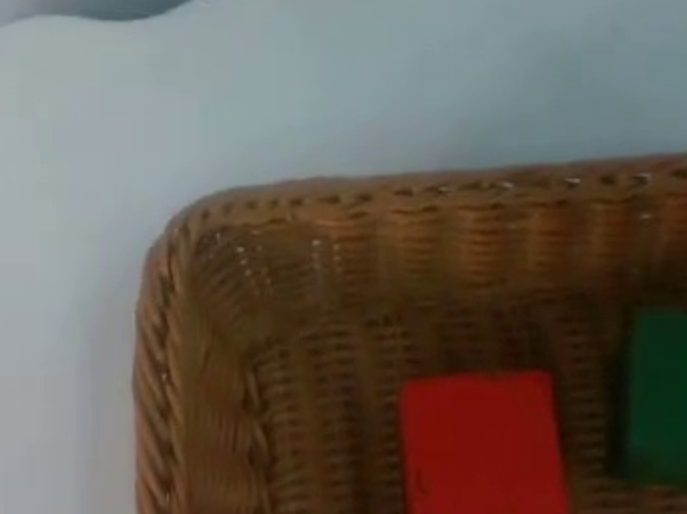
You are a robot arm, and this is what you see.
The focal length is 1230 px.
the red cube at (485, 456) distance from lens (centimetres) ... 38.2
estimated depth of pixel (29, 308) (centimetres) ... 47.4
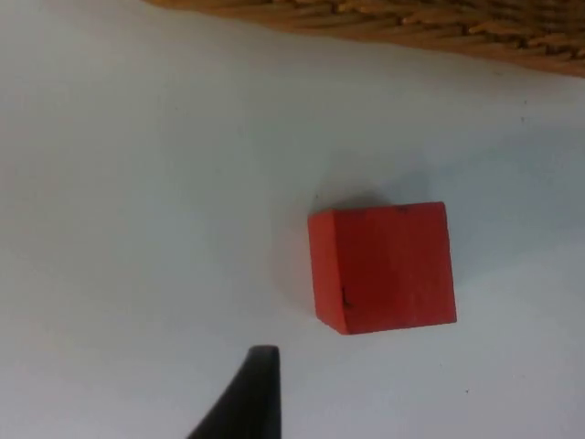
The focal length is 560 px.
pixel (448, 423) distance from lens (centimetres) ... 27.4
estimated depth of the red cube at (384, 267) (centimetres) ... 22.1
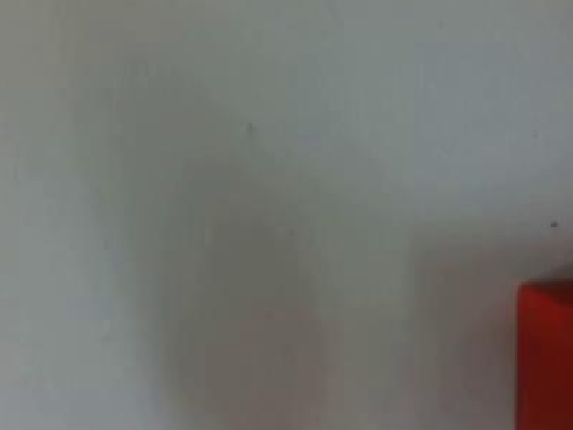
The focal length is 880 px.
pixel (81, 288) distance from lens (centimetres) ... 12.8
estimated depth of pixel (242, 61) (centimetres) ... 12.8
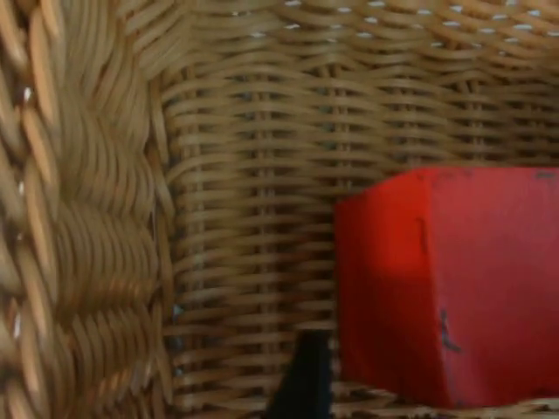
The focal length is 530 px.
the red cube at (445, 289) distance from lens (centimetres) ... 10.7
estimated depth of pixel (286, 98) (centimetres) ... 15.8
